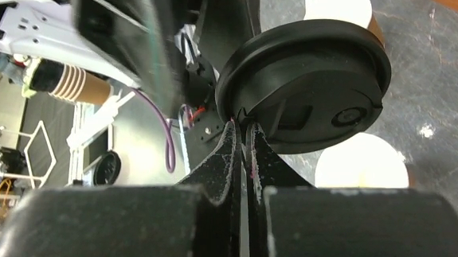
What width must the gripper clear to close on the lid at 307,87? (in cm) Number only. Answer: 8
